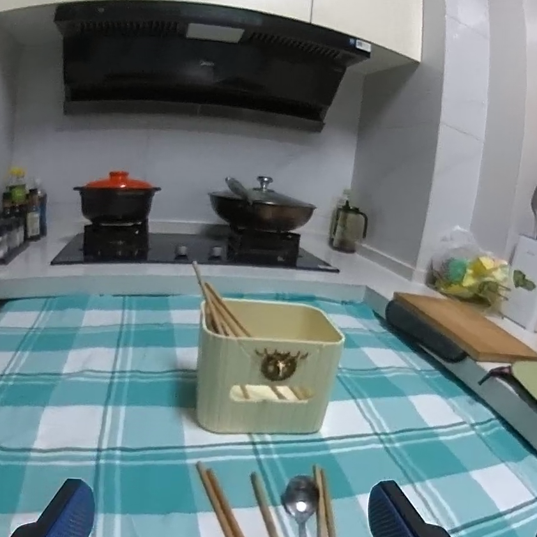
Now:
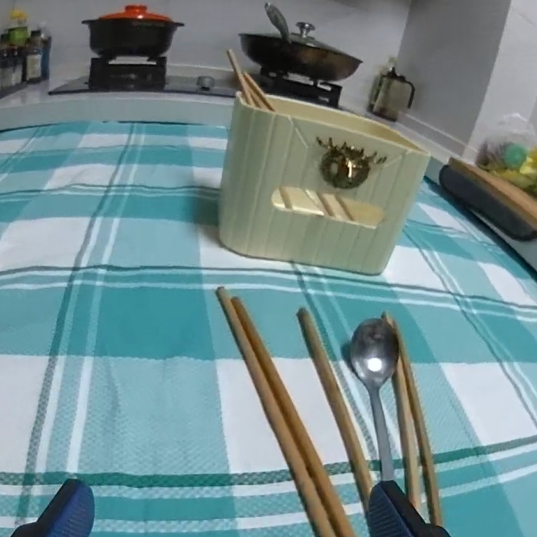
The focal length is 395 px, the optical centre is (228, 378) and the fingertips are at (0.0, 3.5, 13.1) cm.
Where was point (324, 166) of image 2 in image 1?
[263, 368]
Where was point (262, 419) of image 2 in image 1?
out of view
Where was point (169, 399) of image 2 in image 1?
out of view
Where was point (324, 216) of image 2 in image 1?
[268, 400]
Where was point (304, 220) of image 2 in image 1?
[255, 405]
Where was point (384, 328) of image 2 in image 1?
[306, 482]
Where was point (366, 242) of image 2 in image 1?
[301, 412]
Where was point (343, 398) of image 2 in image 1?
[278, 531]
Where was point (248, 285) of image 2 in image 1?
[217, 458]
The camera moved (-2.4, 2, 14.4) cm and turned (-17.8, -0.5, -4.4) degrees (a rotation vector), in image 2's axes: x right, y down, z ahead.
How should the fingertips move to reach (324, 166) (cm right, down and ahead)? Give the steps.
Same point in image 1: (263, 368)
Lens distortion: too large to triangulate
Depth ≈ 25.5 cm
Right of the camera ≈ 7.1 cm
Down from the camera ≈ -15.6 cm
Offset = (right, down, depth) - fingertips = (7.1, -15.6, 25.5) - (0.0, 3.5, 13.1) = (7.1, -19.1, 12.4) cm
If I closed now, would that point be between the fingertips? no
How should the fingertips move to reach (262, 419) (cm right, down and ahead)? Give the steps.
Same point in image 1: out of view, so can't triangulate
Depth ≈ 20.6 cm
Right of the camera = (x - centre x) × depth / focal length = (262 - 228) × 20.6 / 395 = 1.8 cm
Down from the camera = (y - centre y) × depth / focal length = (419 - 378) × 20.6 / 395 = 2.1 cm
Offset = (right, down, depth) - fingertips = (1.8, 2.1, 20.6) - (0.0, 3.5, 13.1) = (1.8, -1.4, 7.5) cm
If I closed now, would that point be between the fingertips? no
